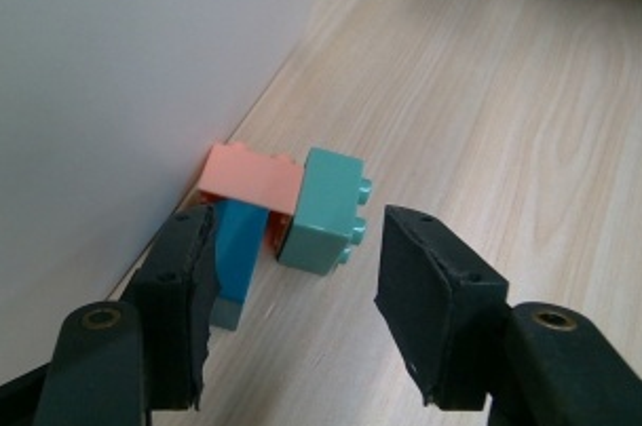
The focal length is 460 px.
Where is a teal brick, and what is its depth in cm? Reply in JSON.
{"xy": [326, 233], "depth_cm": 14.4}
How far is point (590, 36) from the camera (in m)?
0.259
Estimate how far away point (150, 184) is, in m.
0.144
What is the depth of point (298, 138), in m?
0.200
